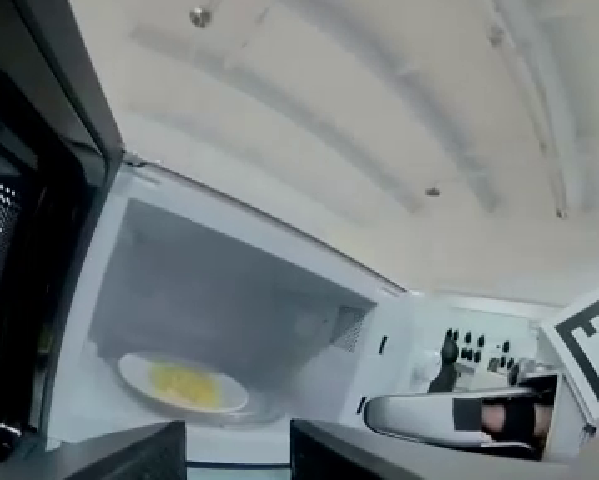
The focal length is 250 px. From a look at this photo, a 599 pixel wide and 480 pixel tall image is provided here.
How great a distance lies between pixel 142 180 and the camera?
0.169 m

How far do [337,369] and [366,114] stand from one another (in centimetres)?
366.1

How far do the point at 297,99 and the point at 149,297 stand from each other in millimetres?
3566

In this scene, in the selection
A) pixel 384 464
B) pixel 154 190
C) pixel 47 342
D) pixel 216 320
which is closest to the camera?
pixel 384 464

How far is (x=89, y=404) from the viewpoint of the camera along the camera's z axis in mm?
132

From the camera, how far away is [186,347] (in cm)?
40.1

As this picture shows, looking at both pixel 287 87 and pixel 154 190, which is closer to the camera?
pixel 154 190

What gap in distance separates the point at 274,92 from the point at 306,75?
0.499 m

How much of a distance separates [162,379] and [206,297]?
0.219m

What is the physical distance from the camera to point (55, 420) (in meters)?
0.100

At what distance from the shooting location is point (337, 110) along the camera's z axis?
3.410 m

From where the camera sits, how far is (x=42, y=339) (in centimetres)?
9.1

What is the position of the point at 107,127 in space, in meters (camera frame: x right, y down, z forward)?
(-0.099, -0.068, 0.111)

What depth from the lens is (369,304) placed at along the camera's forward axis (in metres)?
0.301

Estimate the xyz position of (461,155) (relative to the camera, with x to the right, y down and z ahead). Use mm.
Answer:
(2315, -1263, 3491)

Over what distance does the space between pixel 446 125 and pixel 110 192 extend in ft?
12.793

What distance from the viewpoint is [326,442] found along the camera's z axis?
76 millimetres

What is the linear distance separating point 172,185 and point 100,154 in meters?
0.068

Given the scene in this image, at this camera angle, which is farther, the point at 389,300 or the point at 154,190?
the point at 389,300

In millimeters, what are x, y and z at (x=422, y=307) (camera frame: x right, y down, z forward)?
(159, 79, 306)

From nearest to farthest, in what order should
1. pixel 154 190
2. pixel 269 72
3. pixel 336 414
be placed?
1. pixel 154 190
2. pixel 336 414
3. pixel 269 72

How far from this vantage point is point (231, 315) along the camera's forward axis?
0.457m

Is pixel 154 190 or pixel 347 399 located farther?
pixel 347 399
